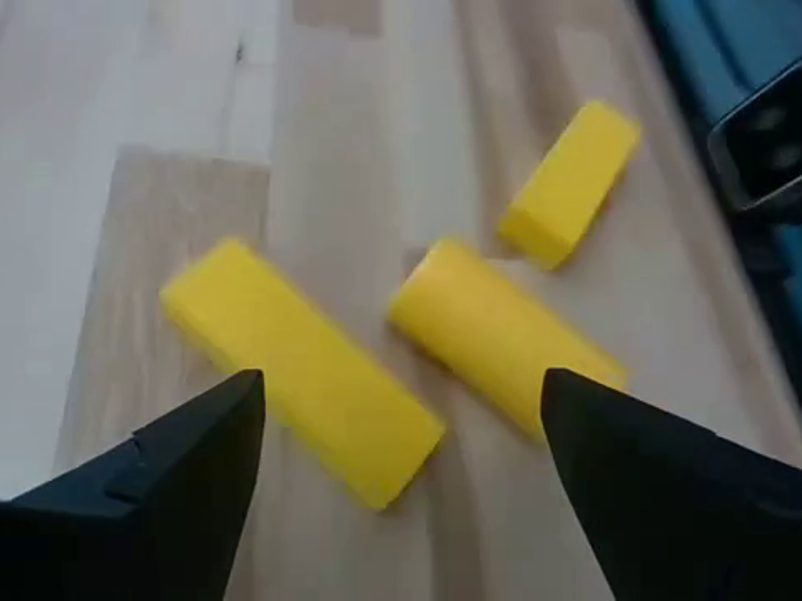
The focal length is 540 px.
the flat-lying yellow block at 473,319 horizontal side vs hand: right
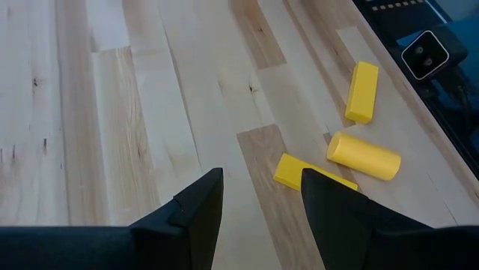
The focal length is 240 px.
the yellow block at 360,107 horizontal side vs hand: right
